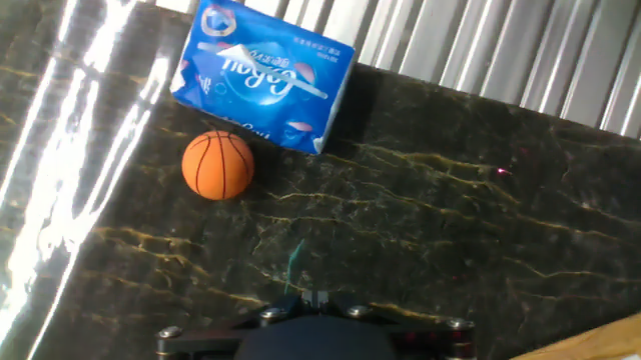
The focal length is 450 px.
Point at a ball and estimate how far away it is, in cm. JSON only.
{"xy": [216, 158], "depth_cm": 36.8}
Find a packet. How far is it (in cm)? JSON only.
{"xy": [261, 75], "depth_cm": 37.0}
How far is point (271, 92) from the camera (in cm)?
37.3
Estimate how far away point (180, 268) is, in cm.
42.6
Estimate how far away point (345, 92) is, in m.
0.42
